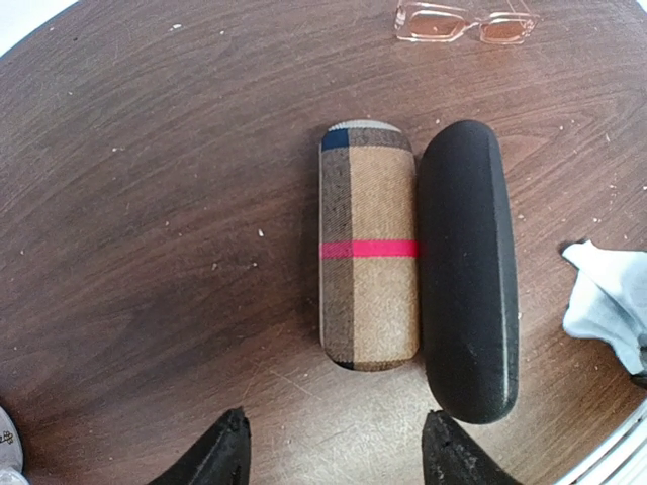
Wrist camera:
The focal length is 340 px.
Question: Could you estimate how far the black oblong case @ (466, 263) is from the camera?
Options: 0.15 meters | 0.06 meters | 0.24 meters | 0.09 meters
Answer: 0.15 meters

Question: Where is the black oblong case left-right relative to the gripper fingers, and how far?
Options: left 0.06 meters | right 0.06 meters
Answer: right 0.06 meters

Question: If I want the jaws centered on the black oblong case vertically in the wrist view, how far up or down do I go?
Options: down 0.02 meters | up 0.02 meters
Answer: up 0.02 meters

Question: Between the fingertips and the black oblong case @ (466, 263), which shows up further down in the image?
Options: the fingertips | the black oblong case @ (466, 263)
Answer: the fingertips

